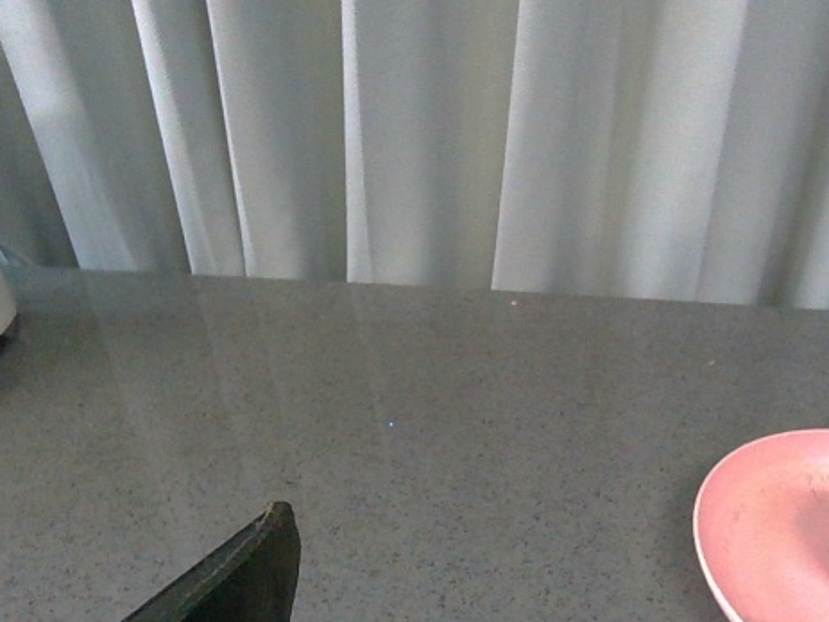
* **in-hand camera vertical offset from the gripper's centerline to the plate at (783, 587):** 23.0 centimeters down
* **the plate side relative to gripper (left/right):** Right
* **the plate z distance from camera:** 40.0 centimeters
